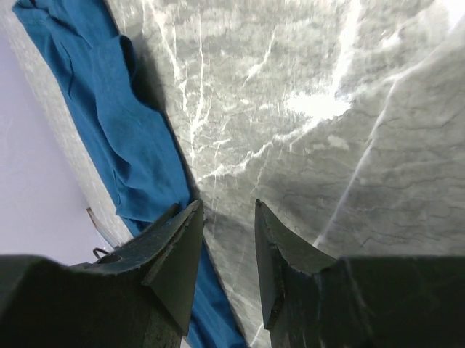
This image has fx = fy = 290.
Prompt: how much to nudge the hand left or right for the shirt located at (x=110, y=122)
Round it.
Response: left 10 cm

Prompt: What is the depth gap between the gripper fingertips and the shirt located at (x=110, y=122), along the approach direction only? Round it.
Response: 9 cm

